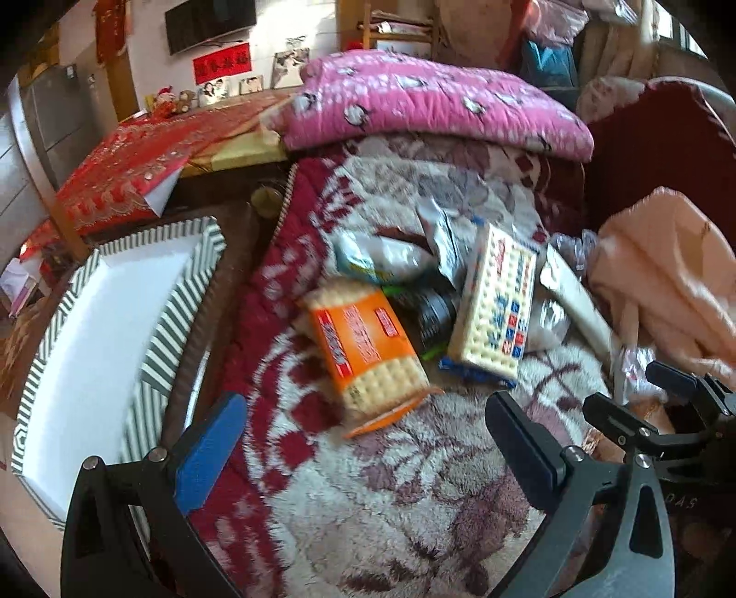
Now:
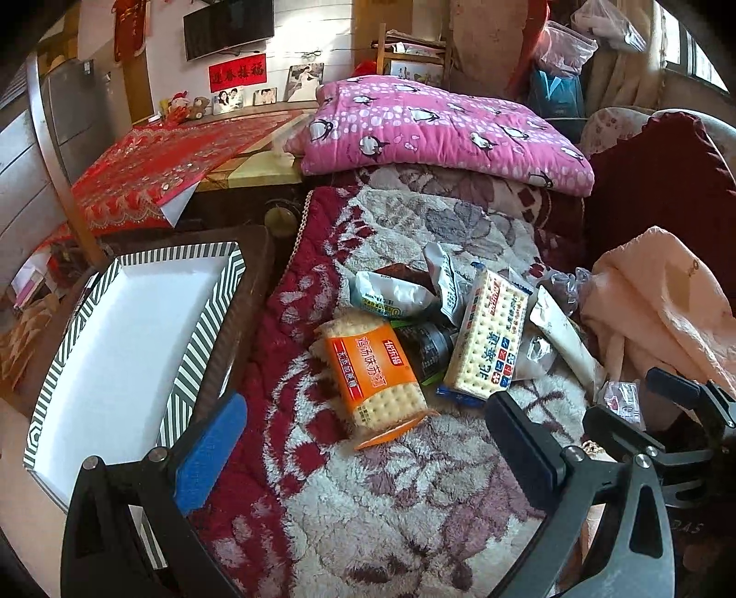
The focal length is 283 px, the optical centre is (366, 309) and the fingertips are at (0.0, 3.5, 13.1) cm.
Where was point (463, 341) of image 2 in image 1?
[468, 305]
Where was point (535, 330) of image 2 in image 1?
[546, 294]
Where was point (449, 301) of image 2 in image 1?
[448, 261]
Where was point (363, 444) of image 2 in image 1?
[356, 430]
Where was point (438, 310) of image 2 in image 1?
[436, 271]
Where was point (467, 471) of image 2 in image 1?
[479, 458]
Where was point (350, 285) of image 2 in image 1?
[335, 250]
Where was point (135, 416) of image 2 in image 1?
[111, 409]
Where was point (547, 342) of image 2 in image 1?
[560, 307]
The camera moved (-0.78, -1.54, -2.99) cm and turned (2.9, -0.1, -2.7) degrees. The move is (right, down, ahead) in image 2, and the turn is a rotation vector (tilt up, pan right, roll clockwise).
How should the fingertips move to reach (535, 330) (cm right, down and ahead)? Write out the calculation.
Same point in image 1: (546, 294)
Lens distortion: too large to triangulate
Estimated depth ≈ 23.2 cm
Right of the camera ≈ 15.9 cm
Down from the camera ≈ 2.0 cm
Offset = (right, down, depth) − fingertips = (15.9, 2.0, 23.2) − (0.0, 3.5, 13.1) = (15.9, -1.5, 10.1) cm
Between the fingers? no
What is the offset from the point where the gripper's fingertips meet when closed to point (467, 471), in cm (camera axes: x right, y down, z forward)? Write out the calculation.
Same point in image 1: (479, 458)
Lens distortion: too large to triangulate
Estimated depth ≈ 18.2 cm
Right of the camera ≈ 7.8 cm
Down from the camera ≈ 12.4 cm
Offset = (right, down, depth) − fingertips = (7.8, 12.4, 18.2) − (0.0, 3.5, 13.1) = (7.8, 8.9, 5.1) cm
Between the fingers? no
